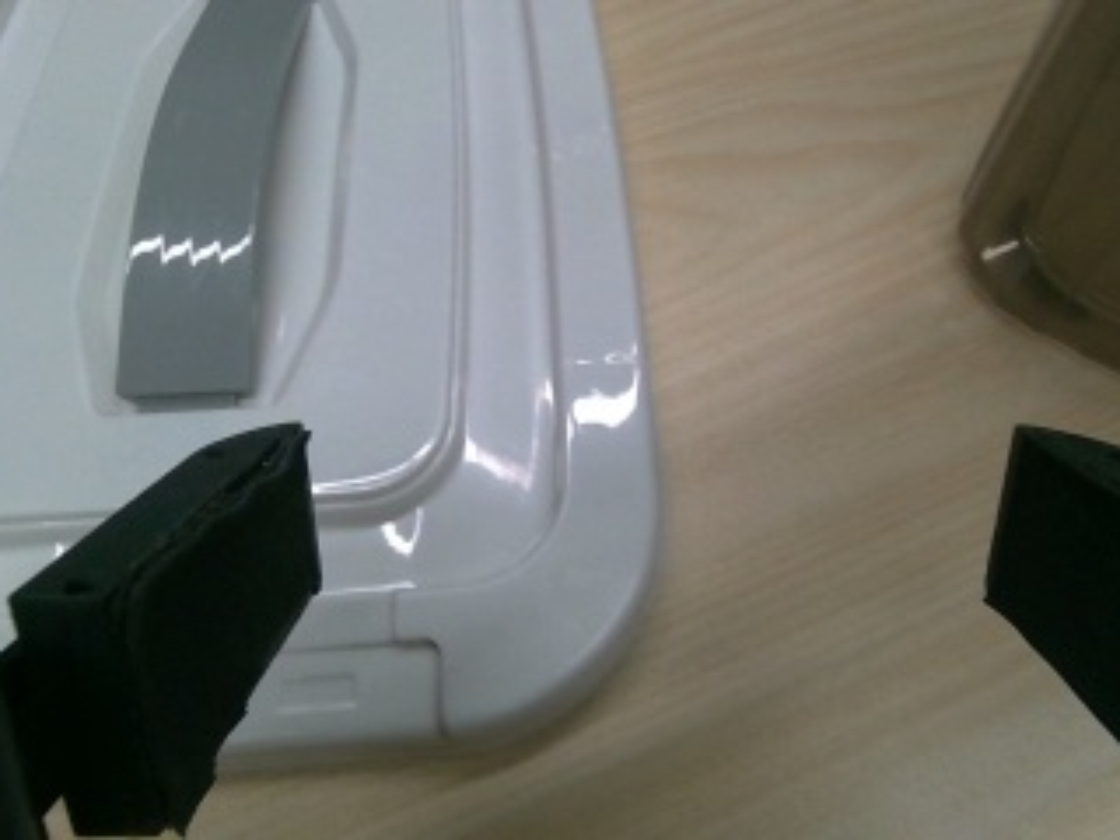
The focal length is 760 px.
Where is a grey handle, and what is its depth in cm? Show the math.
Position in the image: (190, 306)
Edges: (137, 189), (259, 206)
Size in the image = sqrt((259 - 137)^2 + (206 - 189)^2) = 123 px
True size ≈ 2.4 cm
Depth = focal length * true size / size in the image = 760 * 2.4 / 123 = 14.8 cm
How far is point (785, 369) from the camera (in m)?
0.161
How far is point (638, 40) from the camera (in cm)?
20.9
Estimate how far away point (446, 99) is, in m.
0.183
